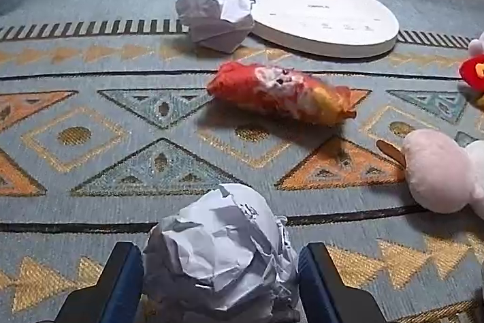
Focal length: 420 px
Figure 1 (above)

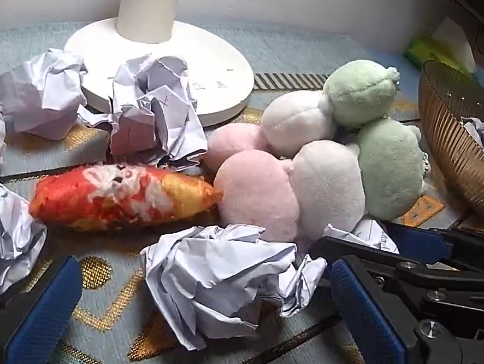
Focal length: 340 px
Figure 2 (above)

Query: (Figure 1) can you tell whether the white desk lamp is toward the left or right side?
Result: right
